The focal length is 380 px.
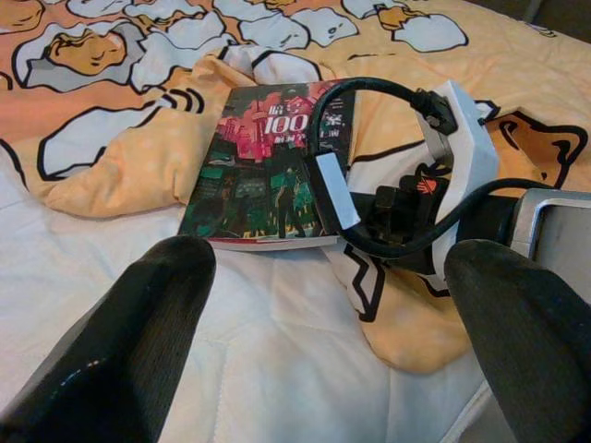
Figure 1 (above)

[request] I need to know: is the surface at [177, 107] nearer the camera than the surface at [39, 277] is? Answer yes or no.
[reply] no
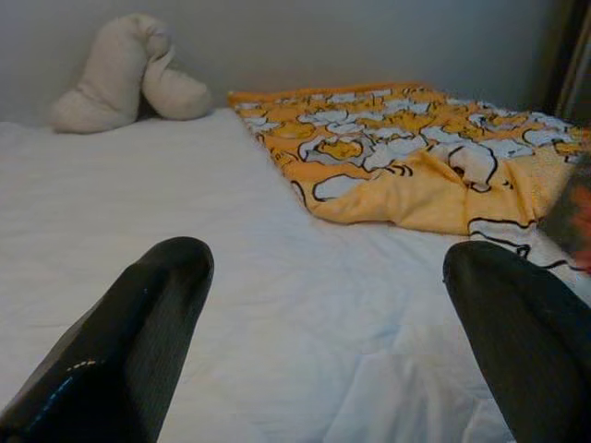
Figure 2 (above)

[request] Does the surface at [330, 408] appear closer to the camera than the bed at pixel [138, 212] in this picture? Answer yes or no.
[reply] yes
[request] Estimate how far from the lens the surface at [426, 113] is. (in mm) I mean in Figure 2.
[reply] 1084 mm.
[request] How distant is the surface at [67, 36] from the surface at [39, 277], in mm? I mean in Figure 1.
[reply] They're about 414 mm apart.
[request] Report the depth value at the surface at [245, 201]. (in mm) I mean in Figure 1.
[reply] Roughly 320 mm from the viewpoint.
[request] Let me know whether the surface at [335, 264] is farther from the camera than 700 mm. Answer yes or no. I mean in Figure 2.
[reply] no
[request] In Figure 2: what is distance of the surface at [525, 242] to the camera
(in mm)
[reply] It's roughly 462 mm from the lens.
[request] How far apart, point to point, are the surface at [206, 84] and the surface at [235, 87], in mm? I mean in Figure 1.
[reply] Straight line: 31 mm.
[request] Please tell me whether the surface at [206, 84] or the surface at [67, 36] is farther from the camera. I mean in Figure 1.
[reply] The more distant is the surface at [67, 36].
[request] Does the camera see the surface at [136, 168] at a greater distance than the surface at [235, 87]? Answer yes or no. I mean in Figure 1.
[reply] no
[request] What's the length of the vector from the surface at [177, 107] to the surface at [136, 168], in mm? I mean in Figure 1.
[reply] ~91 mm
